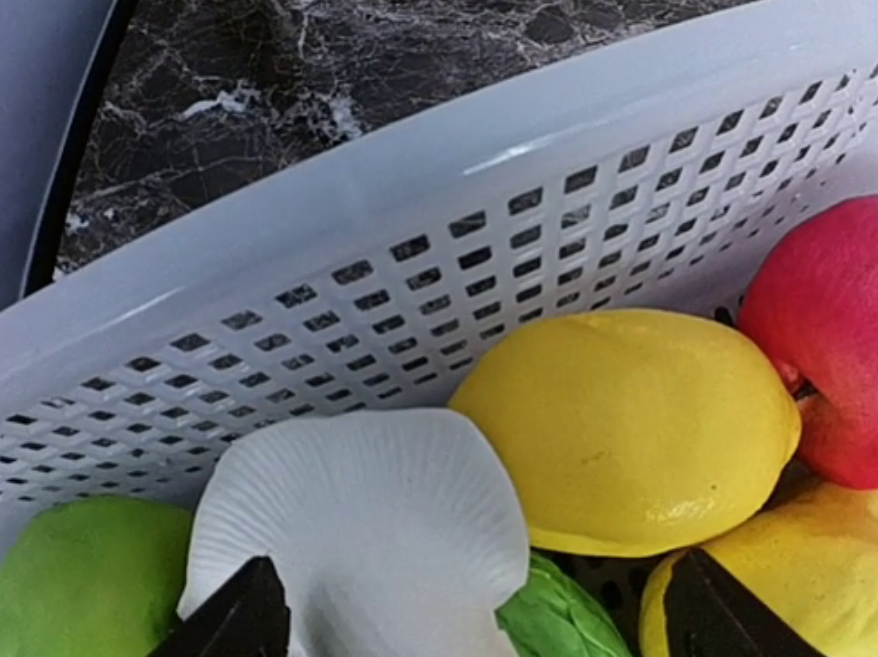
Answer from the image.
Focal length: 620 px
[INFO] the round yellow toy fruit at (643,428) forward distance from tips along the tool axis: 3.2 centimeters.
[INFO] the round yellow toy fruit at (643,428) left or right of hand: Right.
